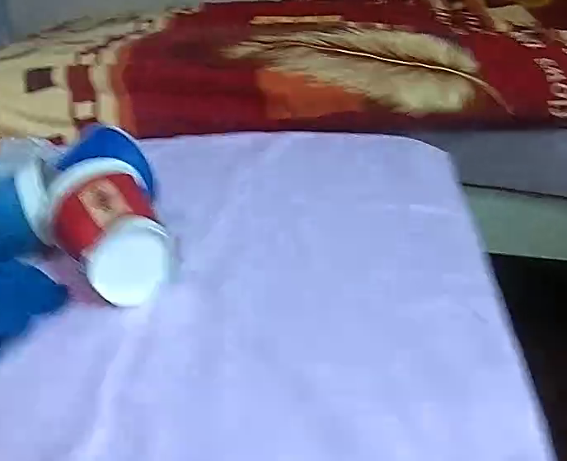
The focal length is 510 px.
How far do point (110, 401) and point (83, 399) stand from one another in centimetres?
1.4

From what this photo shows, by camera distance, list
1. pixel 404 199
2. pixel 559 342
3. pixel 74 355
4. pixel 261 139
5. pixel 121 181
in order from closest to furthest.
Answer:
pixel 74 355 < pixel 121 181 < pixel 404 199 < pixel 261 139 < pixel 559 342

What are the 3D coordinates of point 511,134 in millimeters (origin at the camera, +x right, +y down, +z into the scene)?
(278, -129, 575)

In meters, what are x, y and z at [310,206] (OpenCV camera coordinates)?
(0.021, -0.019, 0.390)

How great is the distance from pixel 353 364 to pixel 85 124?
1.629ft

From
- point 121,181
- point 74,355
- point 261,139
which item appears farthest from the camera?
point 261,139

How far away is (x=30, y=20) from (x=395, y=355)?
2.250 m

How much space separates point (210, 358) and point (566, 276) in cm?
100.2

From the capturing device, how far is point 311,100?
557mm

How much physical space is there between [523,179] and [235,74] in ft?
1.242

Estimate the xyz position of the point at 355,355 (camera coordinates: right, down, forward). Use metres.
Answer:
(0.036, 0.060, 0.240)

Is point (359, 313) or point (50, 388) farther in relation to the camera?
point (359, 313)

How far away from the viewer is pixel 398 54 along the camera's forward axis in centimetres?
58.1

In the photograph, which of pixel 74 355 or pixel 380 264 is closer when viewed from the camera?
pixel 74 355

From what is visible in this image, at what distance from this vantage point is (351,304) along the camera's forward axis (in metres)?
0.277

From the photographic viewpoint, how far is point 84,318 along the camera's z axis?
275 mm

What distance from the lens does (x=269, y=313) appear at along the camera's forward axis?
271mm

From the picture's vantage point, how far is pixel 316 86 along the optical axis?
55.6 cm

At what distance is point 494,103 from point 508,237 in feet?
0.658

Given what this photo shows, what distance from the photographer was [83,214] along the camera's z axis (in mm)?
283

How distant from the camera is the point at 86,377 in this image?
0.231m

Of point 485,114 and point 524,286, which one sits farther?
point 524,286

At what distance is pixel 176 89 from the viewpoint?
0.576m
